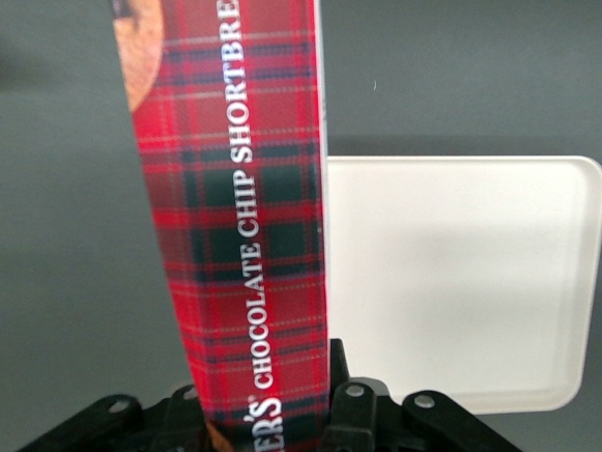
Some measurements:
<question>Where along the depth axis is the spot at pixel 262,236, counting from the camera?</question>
<answer>The depth is 7.6 cm.</answer>
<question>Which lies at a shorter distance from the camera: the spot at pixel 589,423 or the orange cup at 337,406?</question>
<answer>This image doesn't seem to have an orange cup in it.</answer>
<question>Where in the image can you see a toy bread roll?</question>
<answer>I can't answer that: there isn't a toy bread roll in the photo.</answer>
<question>Does this frame include the tray? Answer yes or no.</question>
<answer>yes</answer>
